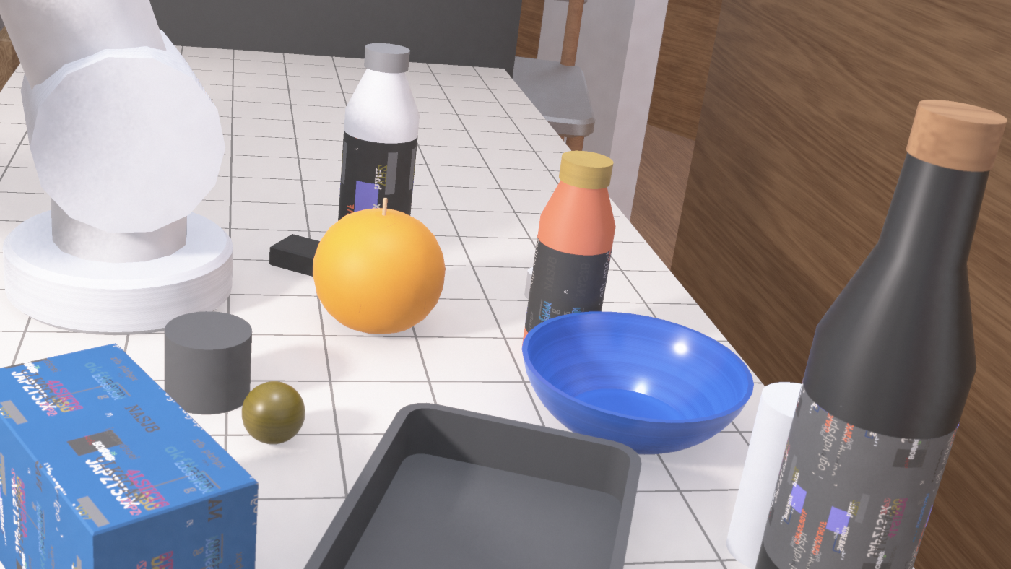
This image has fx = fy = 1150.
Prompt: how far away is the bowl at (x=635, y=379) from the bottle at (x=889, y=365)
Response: It comes to 26.4 centimetres.

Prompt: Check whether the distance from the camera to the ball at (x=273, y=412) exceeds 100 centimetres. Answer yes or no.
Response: no

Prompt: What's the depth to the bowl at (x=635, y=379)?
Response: Estimated at 67.0 centimetres.

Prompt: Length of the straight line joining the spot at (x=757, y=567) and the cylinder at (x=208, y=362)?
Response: It comes to 28.7 centimetres.

